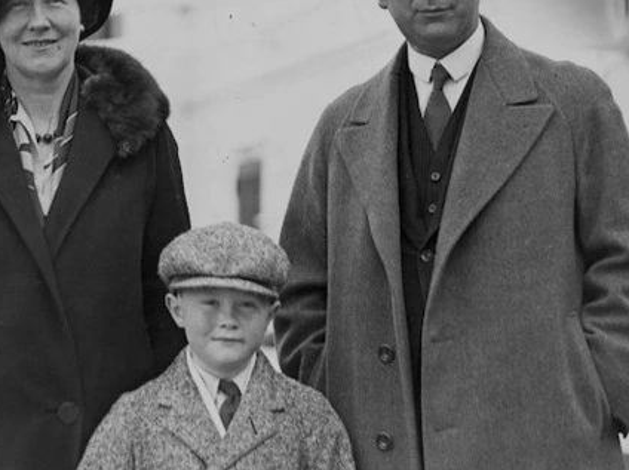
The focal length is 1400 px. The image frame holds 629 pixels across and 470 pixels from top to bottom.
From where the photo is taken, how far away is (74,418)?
2.54m

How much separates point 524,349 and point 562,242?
0.62ft

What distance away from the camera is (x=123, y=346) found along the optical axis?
2580mm

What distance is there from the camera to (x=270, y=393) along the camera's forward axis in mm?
2367

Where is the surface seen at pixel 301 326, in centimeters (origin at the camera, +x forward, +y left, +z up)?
(262, 2, -17)

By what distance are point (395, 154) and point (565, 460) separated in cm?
59

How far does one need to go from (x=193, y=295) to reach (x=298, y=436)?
0.29 meters

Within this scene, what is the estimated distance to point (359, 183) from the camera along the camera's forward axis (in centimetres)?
246

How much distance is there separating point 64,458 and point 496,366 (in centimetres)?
80

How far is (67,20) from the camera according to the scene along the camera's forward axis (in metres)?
2.54

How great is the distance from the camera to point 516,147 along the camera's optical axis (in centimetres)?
236

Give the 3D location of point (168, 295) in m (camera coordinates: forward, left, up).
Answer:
(2.45, 0.26, -0.11)

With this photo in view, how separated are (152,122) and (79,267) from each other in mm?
306

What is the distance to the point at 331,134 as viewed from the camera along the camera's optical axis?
2610 millimetres

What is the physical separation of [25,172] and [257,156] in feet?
11.2

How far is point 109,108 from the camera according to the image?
2.58 m

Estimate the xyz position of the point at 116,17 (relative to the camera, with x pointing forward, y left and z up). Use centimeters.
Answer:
(785, 112, 123)

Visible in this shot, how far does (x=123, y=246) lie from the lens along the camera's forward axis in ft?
8.46
